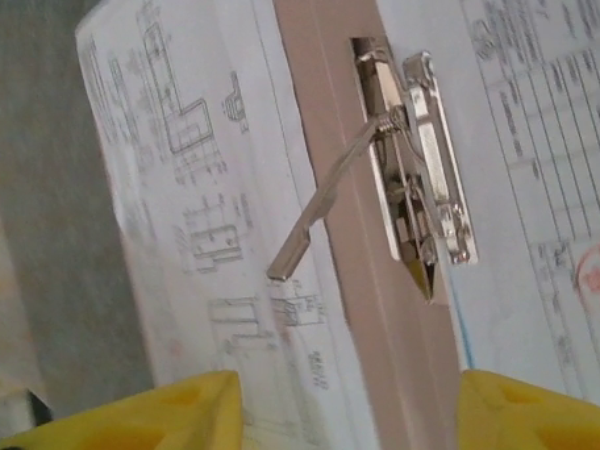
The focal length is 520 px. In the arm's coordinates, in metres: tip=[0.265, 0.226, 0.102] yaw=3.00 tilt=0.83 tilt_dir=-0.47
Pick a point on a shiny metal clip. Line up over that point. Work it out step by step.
Shiny metal clip: pixel (421, 171)
Where the gripper would land: (556, 278)
Offset right in the image ≈ -0.049 m
Offset up in the image ≈ 0.026 m
Image right, in the arm's axes = (cos(yaw), sin(yaw)) = (cos(3.00), sin(3.00)) = (-0.990, 0.141)
Image up, in the arm's axes = (-sin(yaw), cos(yaw)) = (-0.141, -0.990)
Move = offset right * image right + offset up * image up = -0.049 * (-0.990, 0.141) + 0.026 * (-0.141, -0.990) = (0.045, -0.033) m
Target = tip + move = (0.265, 0.226) + (0.045, -0.033) = (0.310, 0.193) m
Length of the move = sqrt(0.045^2 + (-0.033)^2) = 0.056 m
Already lined up (within 0.02 m)? 0.056 >= 0.02, so no
